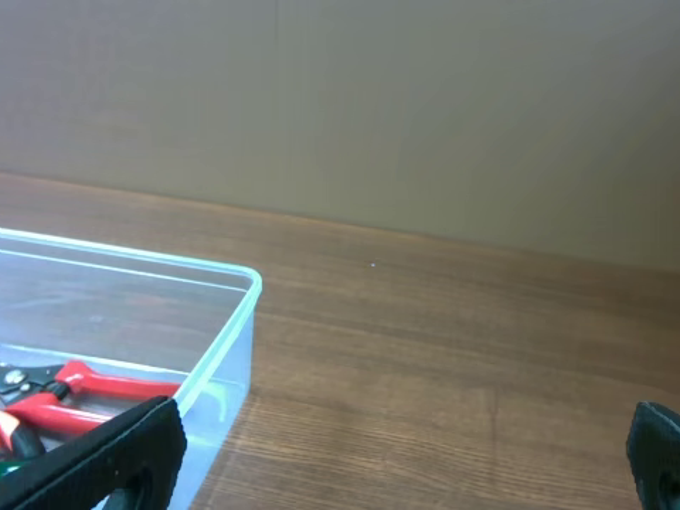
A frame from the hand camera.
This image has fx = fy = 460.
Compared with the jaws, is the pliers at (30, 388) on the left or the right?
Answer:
I'm going with left.
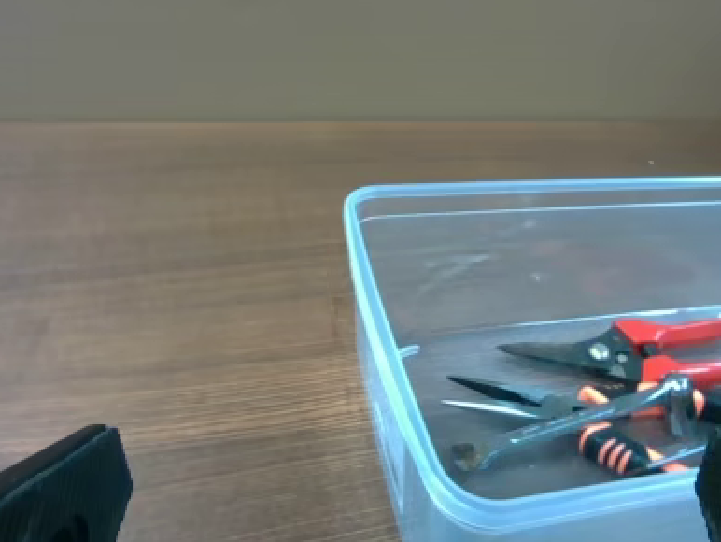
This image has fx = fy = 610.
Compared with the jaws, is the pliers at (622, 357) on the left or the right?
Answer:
I'm going with right.
